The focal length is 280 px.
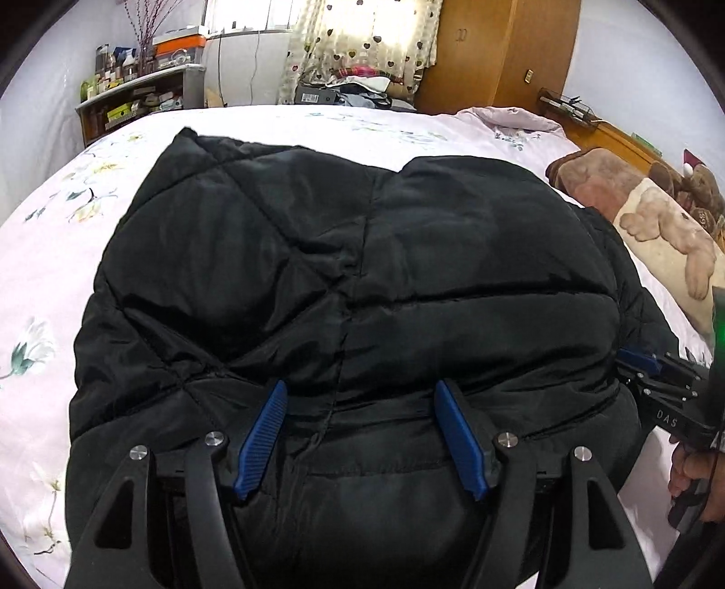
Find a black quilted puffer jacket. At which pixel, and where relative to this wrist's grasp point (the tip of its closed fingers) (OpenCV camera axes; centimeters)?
[354,271], offset (-0.1, -5.3, -0.2)

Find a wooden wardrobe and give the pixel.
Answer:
[503,49]

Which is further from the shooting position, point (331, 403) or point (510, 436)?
point (331, 403)

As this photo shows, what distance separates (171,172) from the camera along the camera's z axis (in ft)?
0.364

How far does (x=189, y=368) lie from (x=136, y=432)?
4.1cm

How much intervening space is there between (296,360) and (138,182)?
37.6 centimetres

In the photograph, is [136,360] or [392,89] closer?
[136,360]

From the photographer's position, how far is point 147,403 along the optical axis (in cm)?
9.3

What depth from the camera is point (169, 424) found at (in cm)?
9.2

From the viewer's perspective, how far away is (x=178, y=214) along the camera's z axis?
11.0cm

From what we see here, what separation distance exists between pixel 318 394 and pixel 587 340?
0.456ft

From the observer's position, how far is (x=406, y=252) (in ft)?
0.427

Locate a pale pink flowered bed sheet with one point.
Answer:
[49,253]

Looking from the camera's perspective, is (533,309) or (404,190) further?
(404,190)

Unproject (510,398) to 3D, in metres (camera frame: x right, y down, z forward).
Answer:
(0.071, 0.040, 0.111)

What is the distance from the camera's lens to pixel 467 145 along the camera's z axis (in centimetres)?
68.5

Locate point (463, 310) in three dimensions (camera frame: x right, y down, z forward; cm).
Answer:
(4.8, -0.1, 12.0)

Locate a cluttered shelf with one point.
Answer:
(135, 94)

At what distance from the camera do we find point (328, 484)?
92 millimetres

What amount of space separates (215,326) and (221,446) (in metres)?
0.059

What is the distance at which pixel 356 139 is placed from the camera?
1.657 ft
